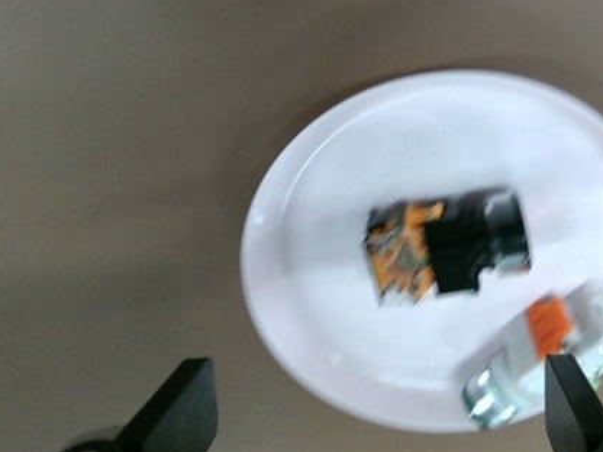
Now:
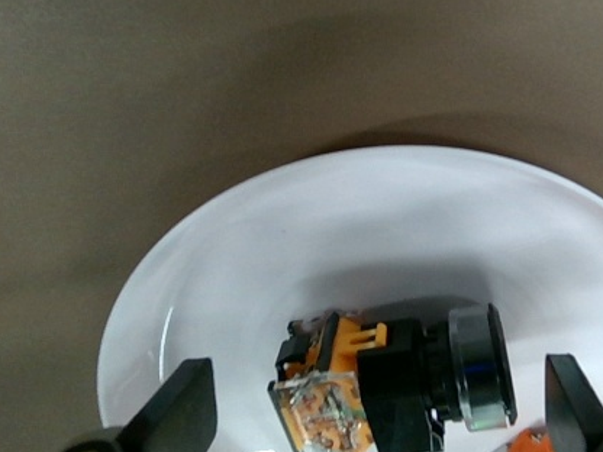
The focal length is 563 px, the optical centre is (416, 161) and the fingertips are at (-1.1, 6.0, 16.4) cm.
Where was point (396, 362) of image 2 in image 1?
[449, 227]
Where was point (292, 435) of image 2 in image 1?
[375, 278]
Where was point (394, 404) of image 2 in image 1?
[449, 254]
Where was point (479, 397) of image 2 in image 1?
[507, 248]
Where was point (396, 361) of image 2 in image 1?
[449, 226]
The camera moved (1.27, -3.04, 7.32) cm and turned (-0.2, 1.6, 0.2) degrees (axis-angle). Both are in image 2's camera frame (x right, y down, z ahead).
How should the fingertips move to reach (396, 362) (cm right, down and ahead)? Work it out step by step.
Same point in image 1: (449, 227)
Lens distortion: small
Corrected for the turn = (449, 227) rotated by (0.2, -1.6, -0.2) degrees = (433, 225)
Parallax in y = 225 - 362 = -137 px
Pixels from centre = 225 - 161 = 64 px
Depth = (focal length * move down - pixels from centre * move ahead) / parallax = (563 * (-3.04) - 64 * 7.32) / (-137) = (-1711.52 - 468.48) / (-137) = -2180 / (-137) = 15.9 cm
Right of the camera = (x - centre x) * depth / focal length = (396 - 416) * 15.9 / 563 = -0.6 cm
Down from the camera = (y - centre y) * depth / focal length = (362 - 161) * 15.9 / 563 = 5.7 cm
Offset = (right, down, depth) - fingertips = (-0.6, 5.7, 15.9) - (-1.1, 6.0, 16.4) = (0.5, -0.3, -0.5) cm
Between the fingers? yes
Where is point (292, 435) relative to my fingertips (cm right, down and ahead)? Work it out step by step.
Same point in image 1: (375, 278)
Lens distortion: small
Corrected for the turn = (375, 278) rotated by (0.2, -1.6, -0.2) degrees = (360, 276)
Parallax in y = 276 - 435 = -159 px
Pixels from centre = 276 - 161 = 115 px
Depth = (focal length * move down - pixels from centre * move ahead) / parallax = (563 * (-3.04) - 115 * 7.32) / (-159) = (-1711.52 - 841.8) / (-159) = -2553.32 / (-159) = 16.1 cm
Right of the camera = (x - centre x) * depth / focal length = (292 - 416) * 16.1 / 563 = -3.5 cm
Down from the camera = (y - centre y) * depth / focal length = (435 - 161) * 16.1 / 563 = 7.8 cm
Offset = (right, down, depth) - fingertips = (-3.5, 7.8, 16.1) - (-1.1, 6.0, 16.4) = (-2.4, 1.8, -0.3) cm
Between the fingers? no
